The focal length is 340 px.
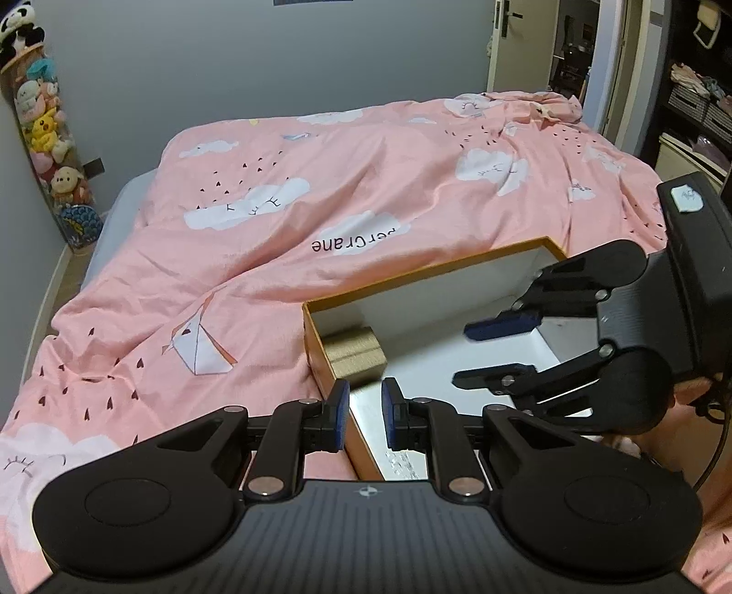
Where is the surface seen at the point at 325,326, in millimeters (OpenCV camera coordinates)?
(-38, 19, 303)

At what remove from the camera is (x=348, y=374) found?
0.977ft

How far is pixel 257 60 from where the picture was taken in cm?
132.8

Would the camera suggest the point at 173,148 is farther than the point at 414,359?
Yes

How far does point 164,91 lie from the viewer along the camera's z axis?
1222 mm

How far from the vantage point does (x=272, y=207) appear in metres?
0.53

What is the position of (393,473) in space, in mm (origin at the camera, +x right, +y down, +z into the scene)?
(23, 147, 275)

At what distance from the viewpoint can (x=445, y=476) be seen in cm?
6.4

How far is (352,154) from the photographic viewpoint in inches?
22.05

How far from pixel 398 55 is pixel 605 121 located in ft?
7.95

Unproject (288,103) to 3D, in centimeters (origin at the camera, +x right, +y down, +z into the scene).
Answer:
(-42.1, -108.4, 155.8)

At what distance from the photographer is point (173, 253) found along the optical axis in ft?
1.38

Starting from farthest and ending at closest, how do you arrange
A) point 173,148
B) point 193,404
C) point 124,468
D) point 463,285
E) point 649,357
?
point 173,148
point 463,285
point 193,404
point 649,357
point 124,468

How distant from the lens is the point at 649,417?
4.44 inches

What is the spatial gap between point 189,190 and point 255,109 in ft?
4.00

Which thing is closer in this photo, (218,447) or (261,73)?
(218,447)

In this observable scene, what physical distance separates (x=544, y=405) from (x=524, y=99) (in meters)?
1.21

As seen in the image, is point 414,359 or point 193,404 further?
point 414,359

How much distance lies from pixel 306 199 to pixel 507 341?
0.35 meters

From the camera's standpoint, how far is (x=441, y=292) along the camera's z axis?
348mm

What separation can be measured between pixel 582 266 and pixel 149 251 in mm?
506

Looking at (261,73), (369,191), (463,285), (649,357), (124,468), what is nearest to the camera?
(124,468)

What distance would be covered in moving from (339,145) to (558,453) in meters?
0.63
